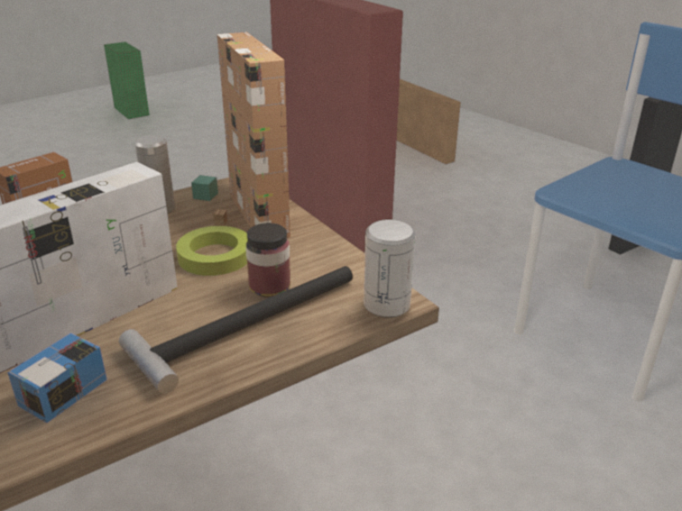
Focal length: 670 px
* **more remote of point [175, 231] and the hammer seen at [220, 329]:** point [175, 231]
* **closer to viewer the box seen at [58, 377] vs the can seen at [389, 268]:** the box
* **nearer of point [522, 324] and the cube seen at [205, 187]:** the cube seen at [205, 187]
